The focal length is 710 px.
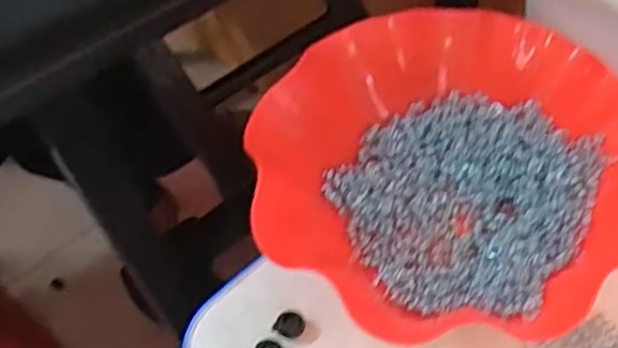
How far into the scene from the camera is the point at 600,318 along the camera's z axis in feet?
1.235

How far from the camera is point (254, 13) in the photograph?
1.401m

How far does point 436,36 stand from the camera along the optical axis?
455 mm

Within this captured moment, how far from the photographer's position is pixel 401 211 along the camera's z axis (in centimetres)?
43.3

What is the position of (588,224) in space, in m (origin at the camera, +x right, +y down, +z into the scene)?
(0.163, 0.028, 0.389)

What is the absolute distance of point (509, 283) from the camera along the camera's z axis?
36.3cm

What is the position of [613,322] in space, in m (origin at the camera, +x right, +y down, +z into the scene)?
(0.173, 0.085, 0.374)

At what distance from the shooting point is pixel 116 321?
1.138 m

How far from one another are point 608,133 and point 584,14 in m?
0.072

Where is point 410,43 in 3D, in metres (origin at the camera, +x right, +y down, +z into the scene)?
(0.068, -0.084, 0.463)

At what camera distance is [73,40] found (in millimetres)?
413

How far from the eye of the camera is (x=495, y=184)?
0.428m

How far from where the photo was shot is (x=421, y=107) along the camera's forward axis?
18.33 inches
